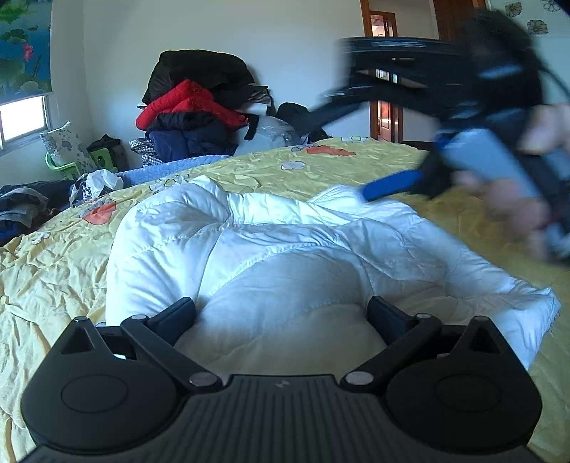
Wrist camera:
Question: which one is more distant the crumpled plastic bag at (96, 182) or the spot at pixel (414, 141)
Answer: the spot at pixel (414, 141)

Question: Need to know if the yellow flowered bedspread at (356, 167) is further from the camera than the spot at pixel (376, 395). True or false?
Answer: true

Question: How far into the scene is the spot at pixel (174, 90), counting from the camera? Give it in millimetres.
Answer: roughly 1286mm

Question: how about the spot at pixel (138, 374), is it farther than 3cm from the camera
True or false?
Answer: true

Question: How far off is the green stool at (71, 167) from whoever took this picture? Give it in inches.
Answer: roughly 56.7in

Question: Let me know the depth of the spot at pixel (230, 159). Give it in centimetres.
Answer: roughly 67.7cm

